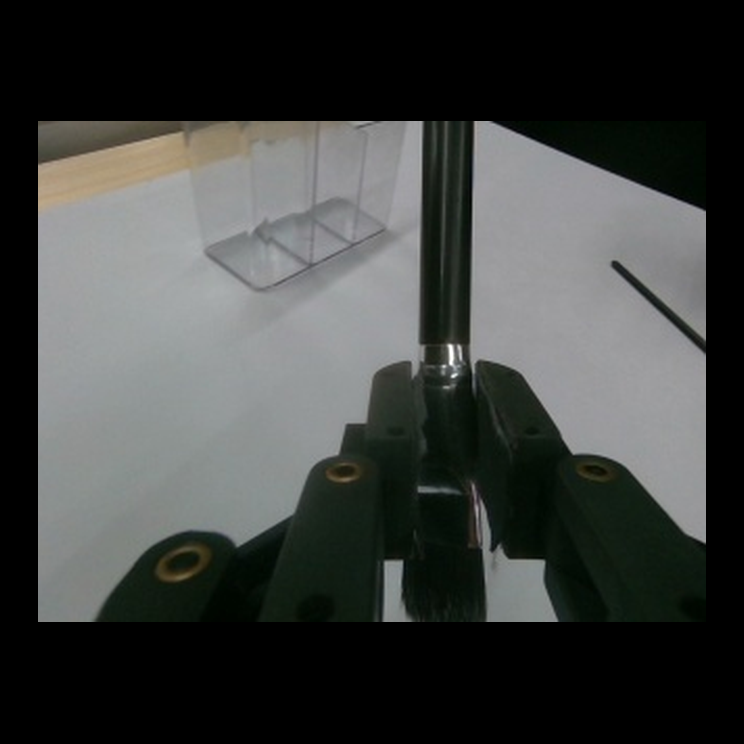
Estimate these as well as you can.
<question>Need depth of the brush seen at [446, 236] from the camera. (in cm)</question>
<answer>8.8 centimeters</answer>
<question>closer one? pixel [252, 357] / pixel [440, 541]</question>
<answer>pixel [440, 541]</answer>
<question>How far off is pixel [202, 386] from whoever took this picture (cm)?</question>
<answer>22.9 centimeters</answer>
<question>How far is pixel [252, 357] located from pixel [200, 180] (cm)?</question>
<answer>10.6 centimeters</answer>
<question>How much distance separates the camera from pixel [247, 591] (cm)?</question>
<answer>6.3 centimeters</answer>
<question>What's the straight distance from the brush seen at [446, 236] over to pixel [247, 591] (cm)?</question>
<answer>7.0 centimeters</answer>
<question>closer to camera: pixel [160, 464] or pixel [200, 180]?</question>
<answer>pixel [160, 464]</answer>
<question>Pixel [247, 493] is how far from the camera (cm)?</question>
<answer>19.6 centimeters</answer>
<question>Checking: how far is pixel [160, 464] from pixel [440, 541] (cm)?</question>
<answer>15.3 centimeters</answer>
